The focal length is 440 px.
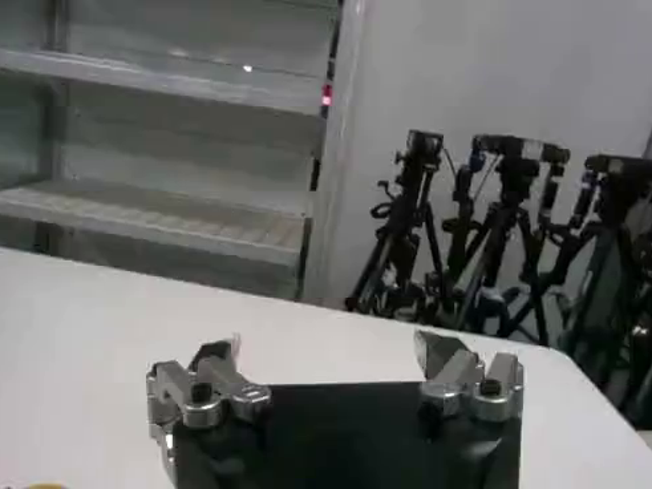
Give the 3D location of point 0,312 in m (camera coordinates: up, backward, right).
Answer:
(-0.077, -0.485, -0.367)

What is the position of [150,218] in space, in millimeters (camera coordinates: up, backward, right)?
(70, -1193, -478)

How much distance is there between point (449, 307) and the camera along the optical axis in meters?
1.233

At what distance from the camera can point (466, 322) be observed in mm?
1180

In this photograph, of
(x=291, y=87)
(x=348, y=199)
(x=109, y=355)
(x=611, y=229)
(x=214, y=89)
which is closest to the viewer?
(x=109, y=355)

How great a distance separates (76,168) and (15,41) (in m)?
0.393

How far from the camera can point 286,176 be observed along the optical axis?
1405mm

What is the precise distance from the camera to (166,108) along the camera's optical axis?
1393 millimetres

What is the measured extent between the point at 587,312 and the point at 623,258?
6.84 inches

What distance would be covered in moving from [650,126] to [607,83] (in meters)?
0.212

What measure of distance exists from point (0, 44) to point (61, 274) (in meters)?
0.966

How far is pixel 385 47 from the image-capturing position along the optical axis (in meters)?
1.447

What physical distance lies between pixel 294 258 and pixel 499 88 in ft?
3.092

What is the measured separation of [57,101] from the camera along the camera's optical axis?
55.39 inches

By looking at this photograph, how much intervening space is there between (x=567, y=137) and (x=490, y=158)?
0.329m

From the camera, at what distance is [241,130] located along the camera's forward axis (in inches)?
54.59

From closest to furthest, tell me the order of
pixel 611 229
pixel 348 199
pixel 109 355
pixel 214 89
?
pixel 109 355, pixel 214 89, pixel 611 229, pixel 348 199

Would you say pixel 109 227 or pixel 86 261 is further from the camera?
pixel 86 261

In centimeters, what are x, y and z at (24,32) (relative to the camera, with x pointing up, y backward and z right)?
(61.1, -126.0, -87.3)

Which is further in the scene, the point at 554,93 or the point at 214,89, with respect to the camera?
the point at 554,93

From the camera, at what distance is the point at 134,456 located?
318 millimetres

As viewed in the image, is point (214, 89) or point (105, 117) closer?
point (214, 89)

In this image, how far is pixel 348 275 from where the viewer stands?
5.276ft
